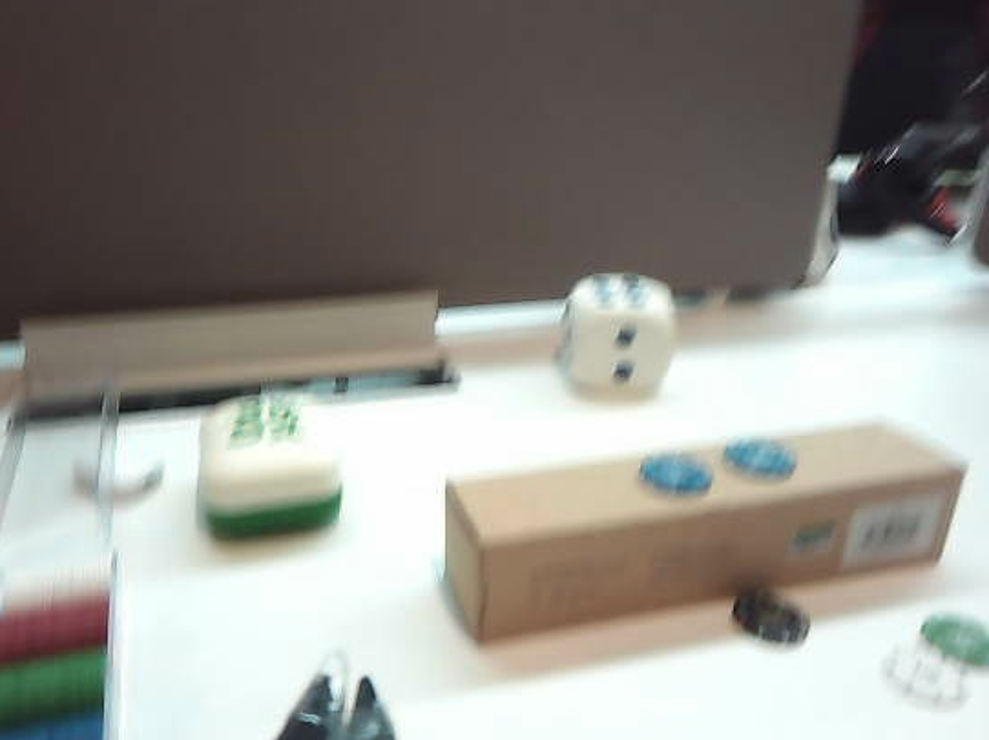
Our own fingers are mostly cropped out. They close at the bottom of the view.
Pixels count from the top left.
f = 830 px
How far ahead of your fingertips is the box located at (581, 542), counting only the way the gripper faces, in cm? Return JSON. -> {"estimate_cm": 27}
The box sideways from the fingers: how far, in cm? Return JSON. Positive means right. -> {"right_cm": 9}
